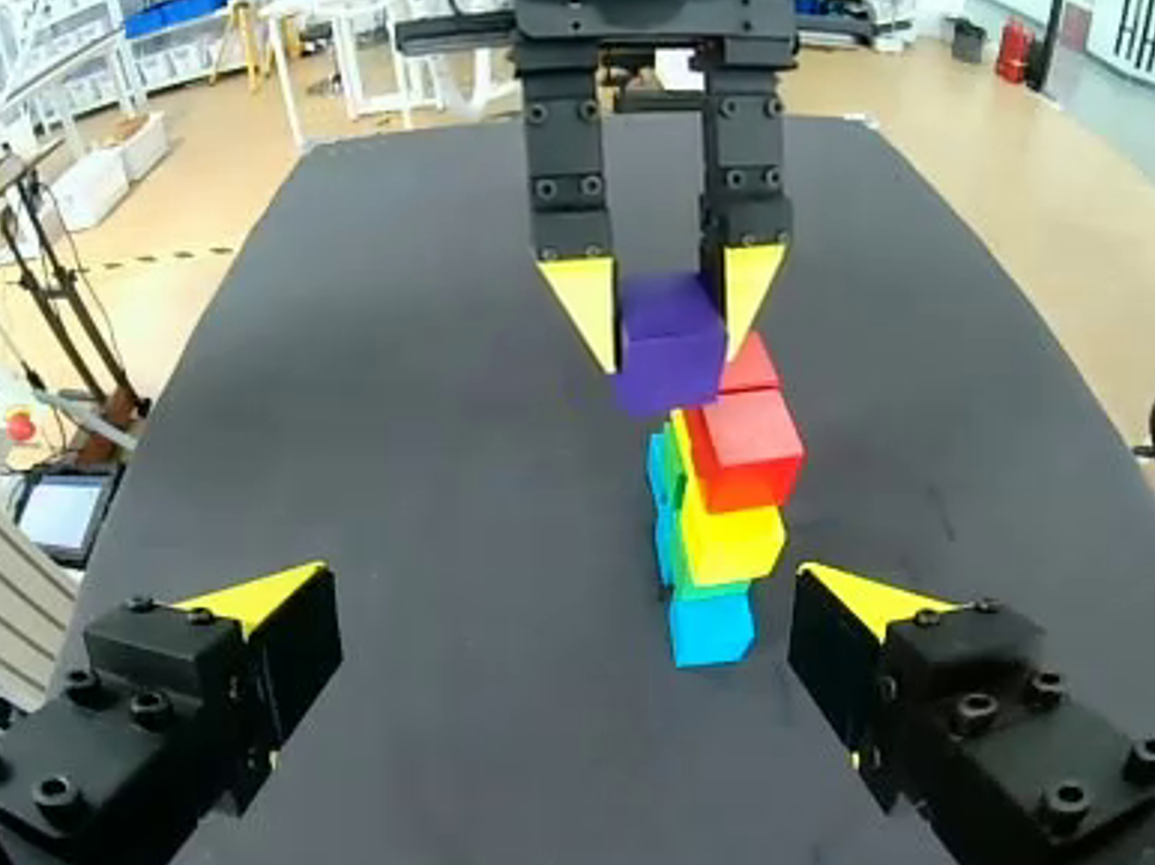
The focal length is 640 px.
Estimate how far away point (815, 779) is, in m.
0.208
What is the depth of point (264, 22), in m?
3.410
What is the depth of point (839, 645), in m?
0.081
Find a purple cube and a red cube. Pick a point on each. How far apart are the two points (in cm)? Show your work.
Purple cube: pixel (671, 321), depth ≈ 18.3 cm
Red cube: pixel (743, 435), depth ≈ 20.3 cm
Difference in the image plane ≈ 4.5 cm
Depth difference = 20.3 − 18.3 = 2.0 cm
Total distance = √(difference in the image plane² + depth difference²) = √(4.5² + 2.0²) = 4.9 cm
